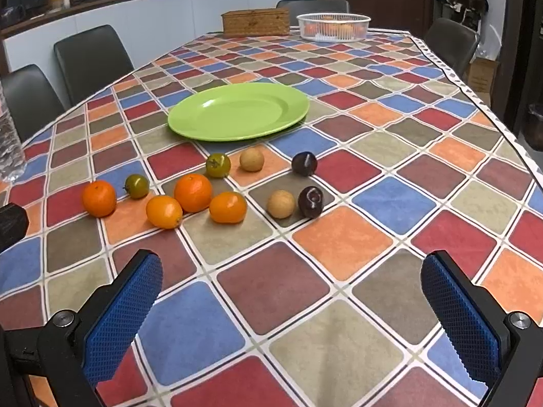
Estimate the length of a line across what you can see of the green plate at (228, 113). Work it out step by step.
True size ≈ 21.4 cm
Opposite edges: (168, 118), (308, 104)
Size in the image = sqrt((308 - 168)^2 + (118 - 104)^2) = 141 px
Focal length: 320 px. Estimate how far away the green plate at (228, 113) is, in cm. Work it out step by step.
Distance from the camera = focal length * true size / size in the image = 320 * 21.4 / 141 = 48.6 cm
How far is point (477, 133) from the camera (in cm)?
42.7
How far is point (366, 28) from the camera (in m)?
0.989
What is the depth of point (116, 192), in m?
0.332
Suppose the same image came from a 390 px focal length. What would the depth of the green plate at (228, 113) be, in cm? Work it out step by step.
Distance from the camera = focal length * true size / size in the image = 390 * 21.4 / 141 = 59.2 cm
